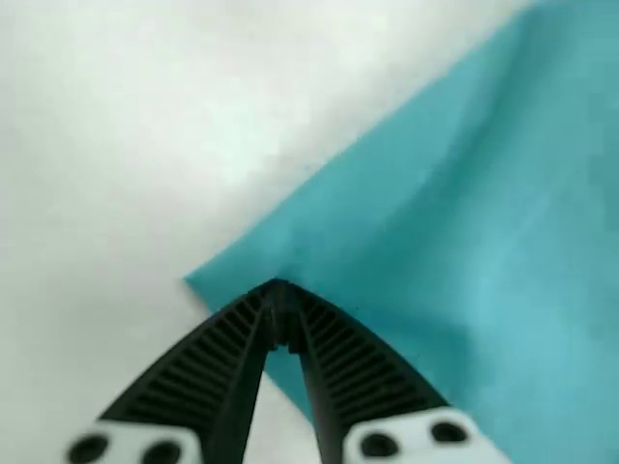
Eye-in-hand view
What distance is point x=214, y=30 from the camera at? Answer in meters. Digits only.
0.115
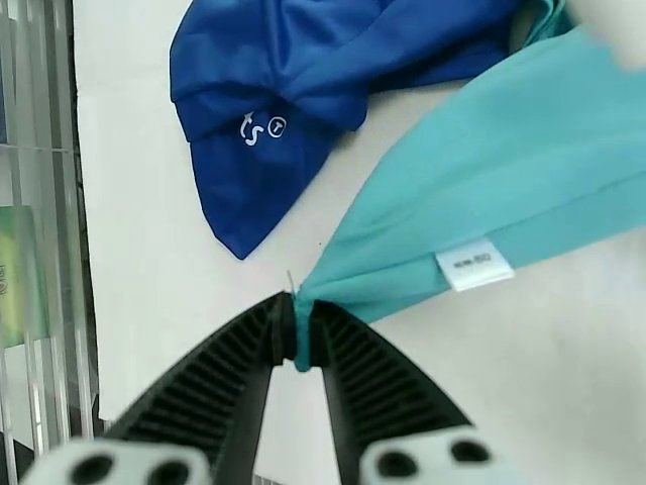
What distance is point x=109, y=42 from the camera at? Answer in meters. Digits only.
0.355
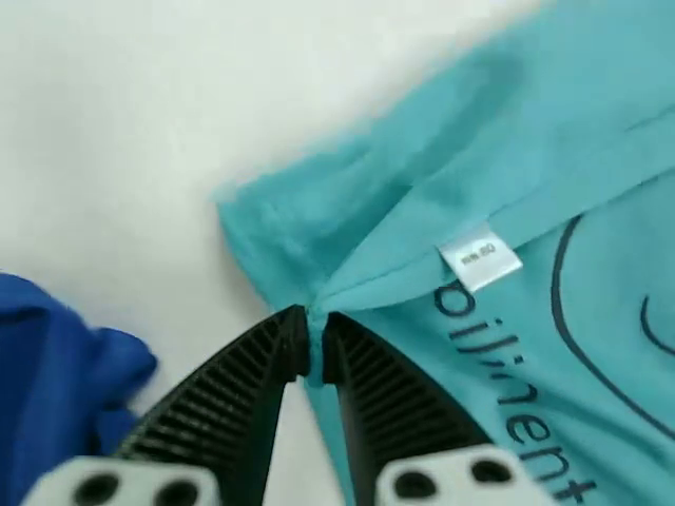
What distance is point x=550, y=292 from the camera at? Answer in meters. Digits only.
0.151
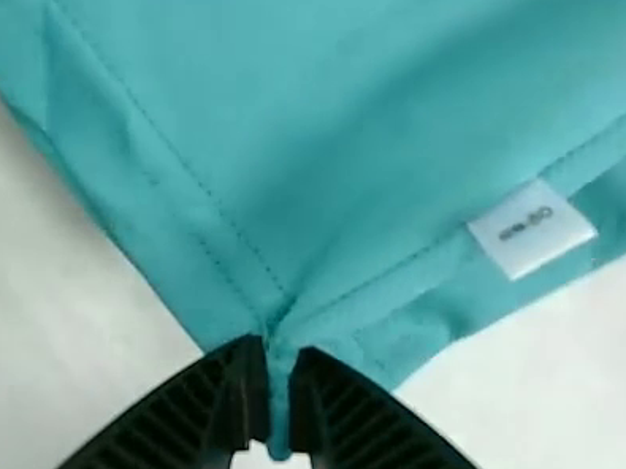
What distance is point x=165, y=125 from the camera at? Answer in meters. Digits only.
0.157
